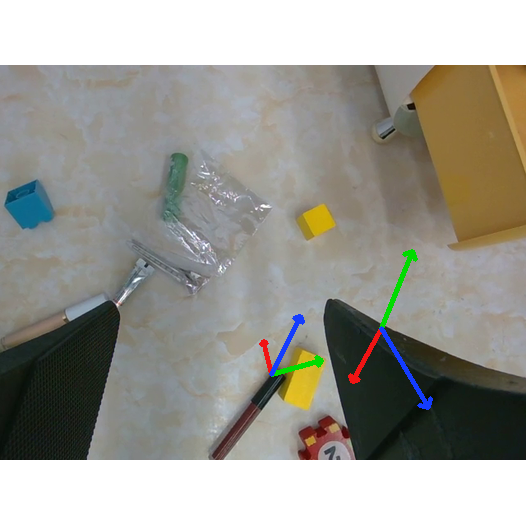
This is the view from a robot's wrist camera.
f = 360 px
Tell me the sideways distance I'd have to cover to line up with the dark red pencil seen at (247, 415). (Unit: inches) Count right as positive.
1.0
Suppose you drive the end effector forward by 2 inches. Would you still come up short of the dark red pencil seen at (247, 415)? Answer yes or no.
No.
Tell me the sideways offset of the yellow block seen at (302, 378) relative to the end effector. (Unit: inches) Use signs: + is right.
2.9
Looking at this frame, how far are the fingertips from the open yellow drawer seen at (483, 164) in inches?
8.1
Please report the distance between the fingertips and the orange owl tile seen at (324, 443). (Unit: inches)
9.8
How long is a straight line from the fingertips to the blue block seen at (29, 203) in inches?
10.4
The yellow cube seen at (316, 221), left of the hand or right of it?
right
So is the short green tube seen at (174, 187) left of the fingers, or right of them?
left
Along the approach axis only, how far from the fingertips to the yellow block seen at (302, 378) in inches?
1.9
